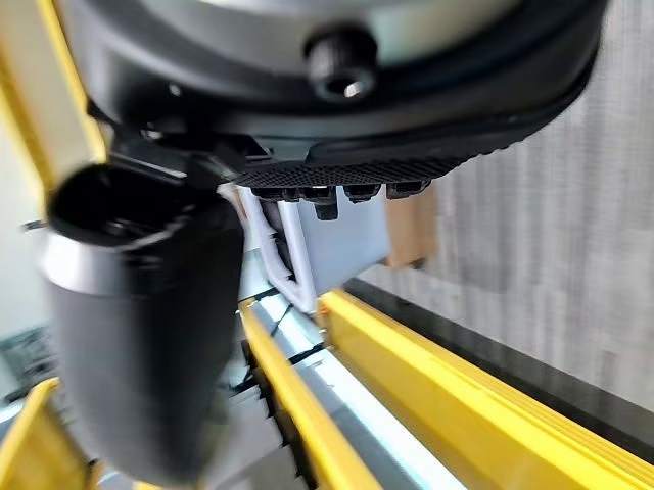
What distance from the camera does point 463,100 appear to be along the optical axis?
0.049 meters

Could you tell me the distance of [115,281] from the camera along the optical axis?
0.069 meters

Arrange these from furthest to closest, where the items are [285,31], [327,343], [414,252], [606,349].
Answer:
[327,343] → [414,252] → [606,349] → [285,31]

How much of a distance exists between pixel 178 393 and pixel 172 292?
3.4 cm

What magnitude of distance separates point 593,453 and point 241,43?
32.37 inches

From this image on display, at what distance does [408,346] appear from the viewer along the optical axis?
0.935 meters

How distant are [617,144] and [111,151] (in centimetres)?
72.3

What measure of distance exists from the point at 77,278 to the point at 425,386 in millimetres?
969

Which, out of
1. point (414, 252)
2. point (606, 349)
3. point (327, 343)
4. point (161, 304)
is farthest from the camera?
point (327, 343)

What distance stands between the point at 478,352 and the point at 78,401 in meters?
1.036

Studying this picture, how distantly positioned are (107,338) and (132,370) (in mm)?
11

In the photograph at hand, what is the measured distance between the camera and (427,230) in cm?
94.3

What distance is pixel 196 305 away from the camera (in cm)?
8.1

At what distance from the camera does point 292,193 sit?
0.377ft

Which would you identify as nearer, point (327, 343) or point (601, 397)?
point (601, 397)

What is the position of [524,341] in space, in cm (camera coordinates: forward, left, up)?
(80.6, -51.5, -21.9)

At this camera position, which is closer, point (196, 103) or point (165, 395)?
point (196, 103)

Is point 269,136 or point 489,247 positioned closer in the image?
point 269,136

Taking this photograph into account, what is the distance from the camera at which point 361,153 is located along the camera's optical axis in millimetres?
61

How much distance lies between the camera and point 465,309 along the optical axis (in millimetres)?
928

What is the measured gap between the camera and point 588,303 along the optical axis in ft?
2.141

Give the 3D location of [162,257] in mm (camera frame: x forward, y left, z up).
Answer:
(70, 37, 0)

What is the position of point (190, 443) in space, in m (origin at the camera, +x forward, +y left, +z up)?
(0.103, 0.045, -0.062)
